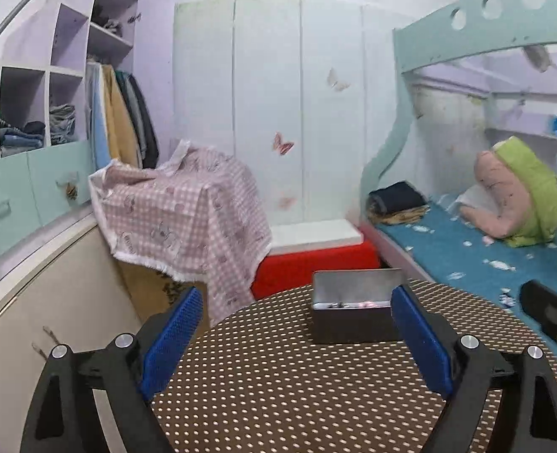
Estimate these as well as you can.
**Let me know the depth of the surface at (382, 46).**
Roughly 129.6cm.

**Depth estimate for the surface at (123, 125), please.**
Roughly 96.9cm from the viewpoint.

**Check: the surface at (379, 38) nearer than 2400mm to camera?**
Yes

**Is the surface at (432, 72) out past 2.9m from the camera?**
No

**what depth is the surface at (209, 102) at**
That's 136.7cm.

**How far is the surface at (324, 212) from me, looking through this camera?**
About 167.9cm from the camera.

